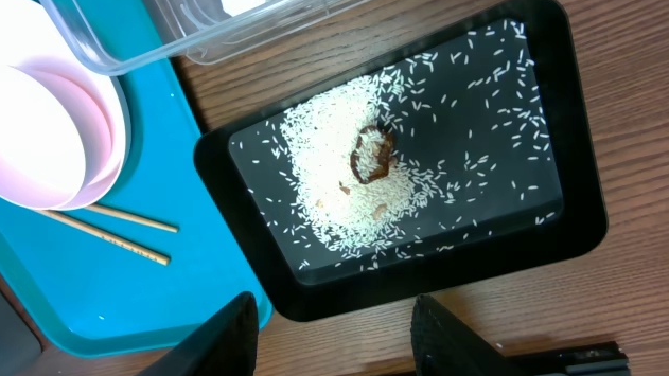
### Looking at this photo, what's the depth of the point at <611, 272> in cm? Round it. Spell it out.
Thirty centimetres

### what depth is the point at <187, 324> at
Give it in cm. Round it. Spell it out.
Thirty-nine centimetres

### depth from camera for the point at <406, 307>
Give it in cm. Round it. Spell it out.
Thirty-four centimetres

